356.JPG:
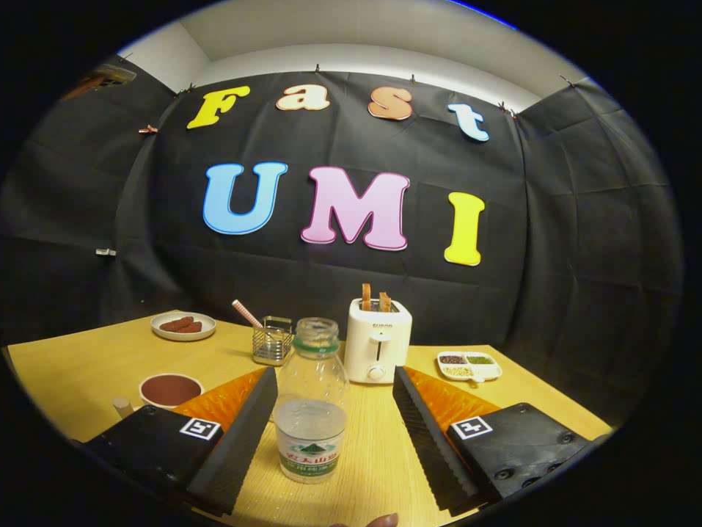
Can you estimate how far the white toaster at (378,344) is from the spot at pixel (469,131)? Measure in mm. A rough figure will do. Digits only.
1050
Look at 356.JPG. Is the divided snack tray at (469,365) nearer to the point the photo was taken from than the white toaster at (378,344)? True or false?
false
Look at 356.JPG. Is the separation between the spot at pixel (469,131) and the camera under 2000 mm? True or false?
true
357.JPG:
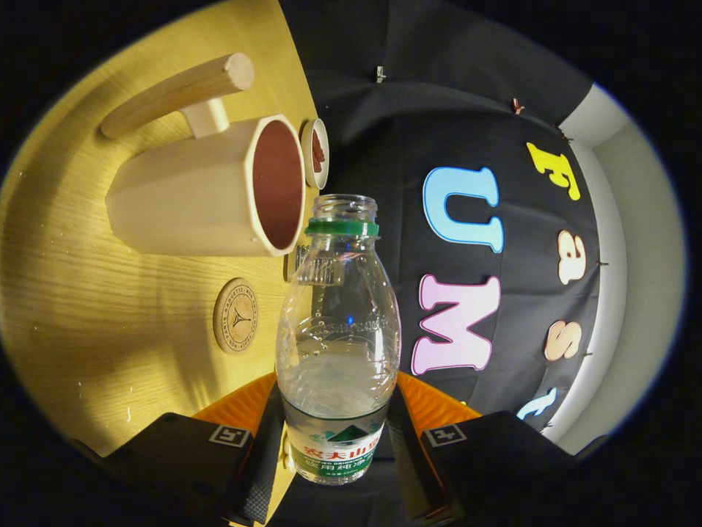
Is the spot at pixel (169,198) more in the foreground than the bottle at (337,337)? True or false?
true
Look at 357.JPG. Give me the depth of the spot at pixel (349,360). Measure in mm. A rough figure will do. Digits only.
90
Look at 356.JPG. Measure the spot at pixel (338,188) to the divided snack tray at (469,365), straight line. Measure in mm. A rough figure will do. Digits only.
710
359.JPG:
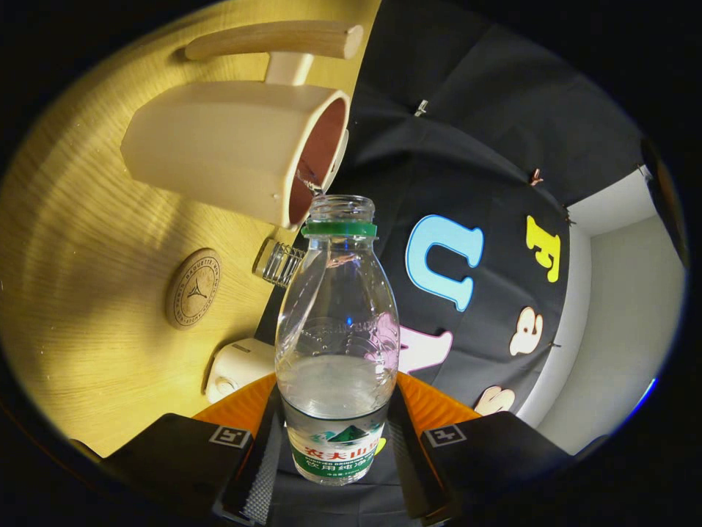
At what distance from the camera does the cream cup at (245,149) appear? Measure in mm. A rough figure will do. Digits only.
52
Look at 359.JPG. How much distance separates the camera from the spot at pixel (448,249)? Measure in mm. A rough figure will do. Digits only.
770
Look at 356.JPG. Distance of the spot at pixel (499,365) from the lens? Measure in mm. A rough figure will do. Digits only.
491
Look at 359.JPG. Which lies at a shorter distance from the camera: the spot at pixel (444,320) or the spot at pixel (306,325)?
spot at pixel (306,325)
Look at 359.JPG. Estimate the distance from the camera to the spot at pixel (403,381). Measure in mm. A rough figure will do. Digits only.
117
